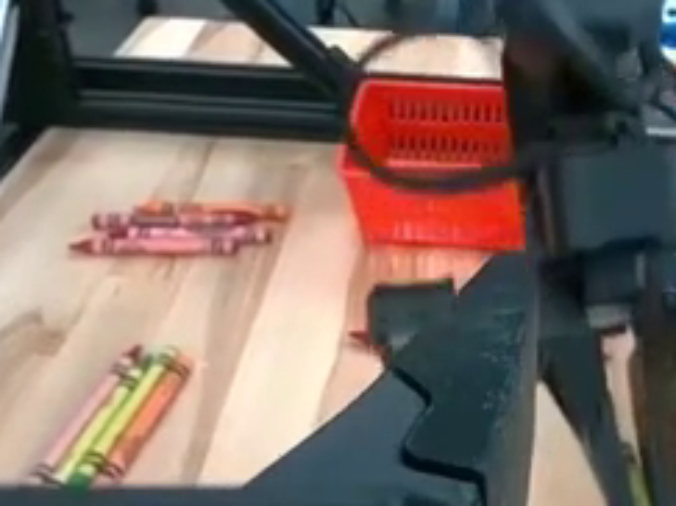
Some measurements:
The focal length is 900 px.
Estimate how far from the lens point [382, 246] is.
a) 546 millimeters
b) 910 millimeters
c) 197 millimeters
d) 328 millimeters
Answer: a
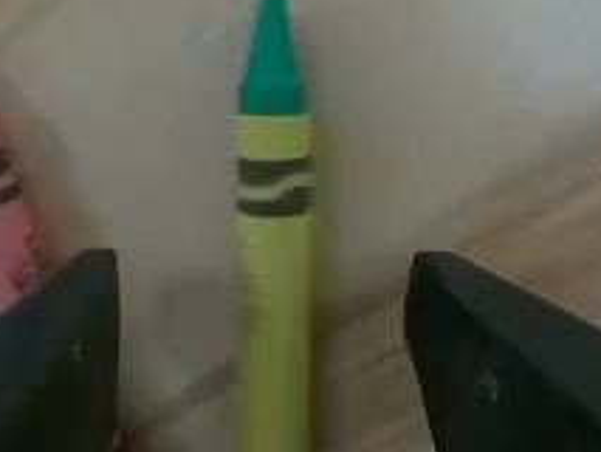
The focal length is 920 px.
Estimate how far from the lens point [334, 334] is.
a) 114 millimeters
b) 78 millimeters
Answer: a
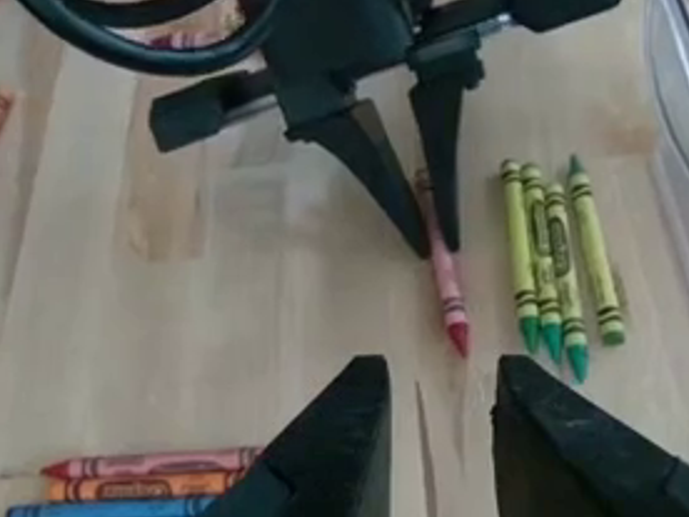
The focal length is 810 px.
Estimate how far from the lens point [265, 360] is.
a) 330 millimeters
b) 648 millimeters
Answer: a
